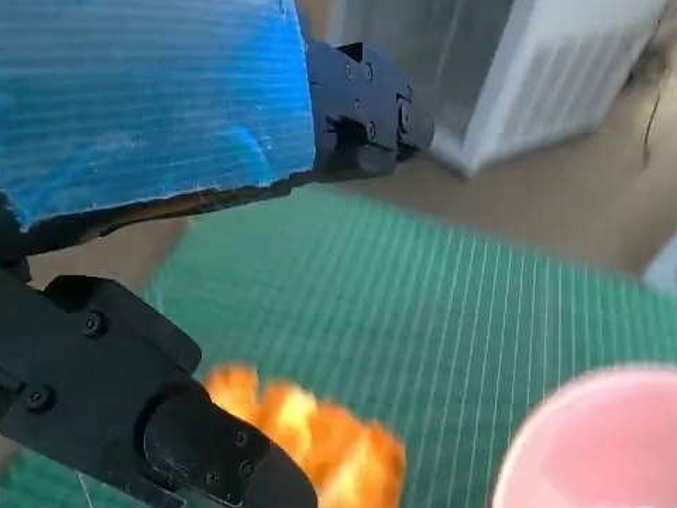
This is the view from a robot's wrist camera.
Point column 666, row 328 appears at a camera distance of 406 millimetres.
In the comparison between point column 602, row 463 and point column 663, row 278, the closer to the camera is point column 602, row 463.
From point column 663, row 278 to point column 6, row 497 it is 1377 millimetres.
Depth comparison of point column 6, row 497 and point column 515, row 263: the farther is point column 515, row 263.
